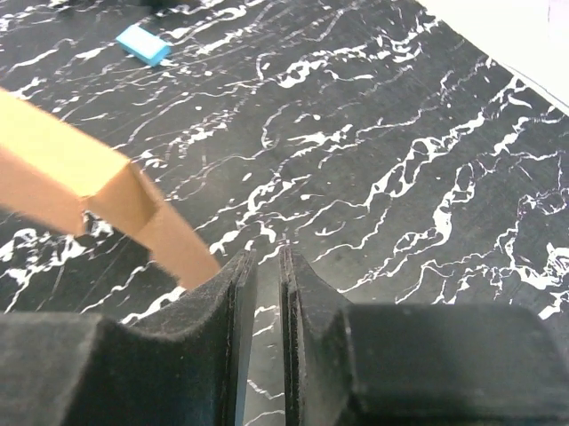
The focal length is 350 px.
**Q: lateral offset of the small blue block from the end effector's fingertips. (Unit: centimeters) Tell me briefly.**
Best guess: 14 cm to the left.

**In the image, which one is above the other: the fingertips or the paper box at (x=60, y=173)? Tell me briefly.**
The paper box at (x=60, y=173) appears above the fingertips in the image.

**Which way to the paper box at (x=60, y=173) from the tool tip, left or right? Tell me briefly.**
Left for the paper box.

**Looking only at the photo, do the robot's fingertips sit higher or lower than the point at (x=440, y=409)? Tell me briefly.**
The robot's fingertips are higher in the photo.

